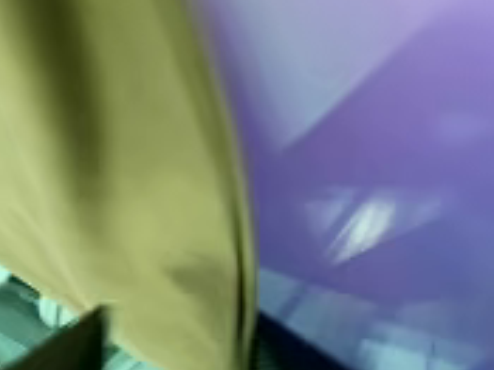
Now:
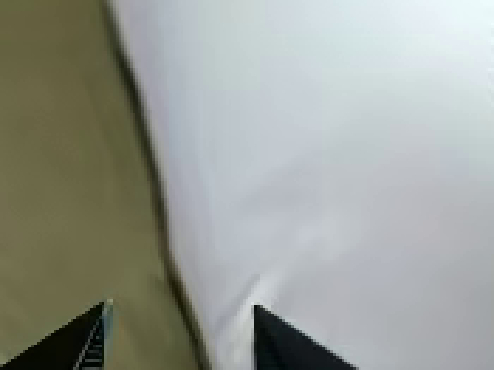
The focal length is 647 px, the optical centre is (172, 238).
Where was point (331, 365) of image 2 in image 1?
on the gripper
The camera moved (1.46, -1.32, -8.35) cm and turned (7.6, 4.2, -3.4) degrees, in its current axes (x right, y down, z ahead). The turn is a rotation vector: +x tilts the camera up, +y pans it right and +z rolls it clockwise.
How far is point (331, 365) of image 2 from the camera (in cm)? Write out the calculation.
Match in image 1: it moves with the camera, so can't triangulate
Depth by eye ~ 15.9 cm
